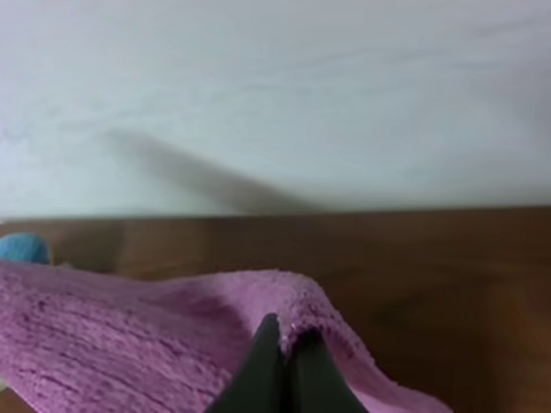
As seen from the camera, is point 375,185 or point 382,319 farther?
point 375,185

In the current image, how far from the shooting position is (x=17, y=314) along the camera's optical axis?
0.174 m

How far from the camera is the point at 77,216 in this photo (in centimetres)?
61.6

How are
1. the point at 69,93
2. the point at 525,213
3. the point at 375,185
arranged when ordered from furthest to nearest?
the point at 69,93 → the point at 375,185 → the point at 525,213

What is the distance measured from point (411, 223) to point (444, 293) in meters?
0.075

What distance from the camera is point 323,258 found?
373 millimetres

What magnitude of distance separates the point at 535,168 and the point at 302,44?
218 mm

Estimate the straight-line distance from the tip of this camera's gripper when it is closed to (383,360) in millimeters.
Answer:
235

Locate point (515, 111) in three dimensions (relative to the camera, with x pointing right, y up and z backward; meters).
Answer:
(0.181, 0.071, -0.273)

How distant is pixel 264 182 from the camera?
0.417 meters

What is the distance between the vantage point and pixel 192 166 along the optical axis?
0.433 m

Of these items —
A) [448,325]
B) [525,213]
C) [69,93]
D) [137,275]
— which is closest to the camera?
[448,325]

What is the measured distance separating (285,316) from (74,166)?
505 mm

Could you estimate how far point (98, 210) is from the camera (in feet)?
1.911

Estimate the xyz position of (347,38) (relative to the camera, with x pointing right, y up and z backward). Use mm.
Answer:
(52, 122, -268)

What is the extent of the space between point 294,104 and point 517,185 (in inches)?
8.20

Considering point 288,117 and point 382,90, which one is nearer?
point 382,90

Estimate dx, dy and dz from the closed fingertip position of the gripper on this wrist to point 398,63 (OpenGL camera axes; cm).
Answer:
(8.9, 14.0, -17.7)

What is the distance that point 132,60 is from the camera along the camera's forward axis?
33.8cm

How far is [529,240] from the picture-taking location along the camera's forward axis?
0.982 ft

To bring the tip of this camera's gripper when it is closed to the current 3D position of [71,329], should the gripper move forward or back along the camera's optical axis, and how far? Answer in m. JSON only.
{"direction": "forward", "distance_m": 0.071}

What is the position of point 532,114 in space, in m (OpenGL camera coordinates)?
(0.192, 0.069, -0.271)

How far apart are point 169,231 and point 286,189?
0.181 metres

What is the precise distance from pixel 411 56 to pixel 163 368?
253mm

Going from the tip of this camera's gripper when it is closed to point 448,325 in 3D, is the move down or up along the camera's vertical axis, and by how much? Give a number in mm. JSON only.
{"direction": "down", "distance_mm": 59}

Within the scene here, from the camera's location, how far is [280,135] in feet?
1.178

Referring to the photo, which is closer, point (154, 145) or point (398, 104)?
point (398, 104)
